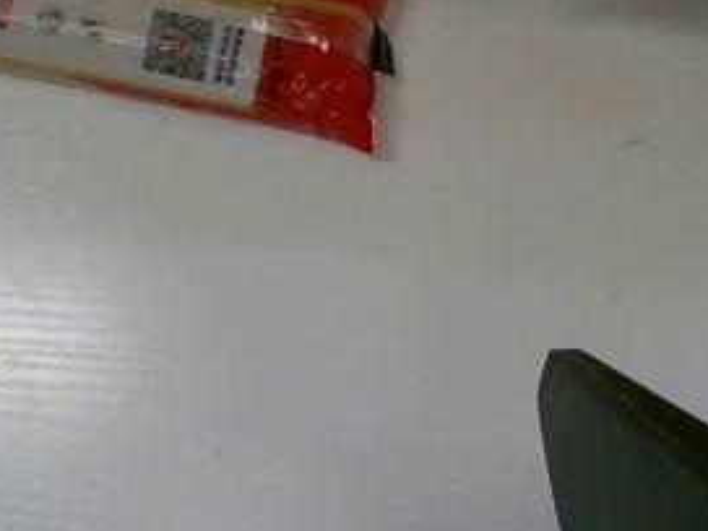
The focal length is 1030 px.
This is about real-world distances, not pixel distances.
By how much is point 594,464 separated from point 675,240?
26.6 cm

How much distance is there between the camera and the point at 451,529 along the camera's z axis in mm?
360

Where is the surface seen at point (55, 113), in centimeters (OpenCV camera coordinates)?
(-11.2, -5.7, 37.5)

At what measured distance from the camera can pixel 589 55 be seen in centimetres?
38.6

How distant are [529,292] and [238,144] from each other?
119 millimetres

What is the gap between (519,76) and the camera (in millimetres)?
384

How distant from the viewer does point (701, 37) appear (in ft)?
1.277

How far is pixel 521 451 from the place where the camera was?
36.5cm

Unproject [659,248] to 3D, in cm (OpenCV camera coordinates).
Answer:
(11.0, -0.6, 37.7)

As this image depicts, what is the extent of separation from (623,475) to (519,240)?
262 mm

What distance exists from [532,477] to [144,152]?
18.2 cm

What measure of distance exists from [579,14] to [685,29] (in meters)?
0.040

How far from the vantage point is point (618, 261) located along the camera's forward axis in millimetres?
376

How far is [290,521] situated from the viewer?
358 millimetres

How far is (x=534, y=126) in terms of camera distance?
1.252 feet

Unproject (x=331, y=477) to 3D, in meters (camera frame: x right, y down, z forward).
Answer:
(-0.008, 0.074, 0.361)

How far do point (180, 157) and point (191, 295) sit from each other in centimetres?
5.1

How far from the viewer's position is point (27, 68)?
0.365 metres
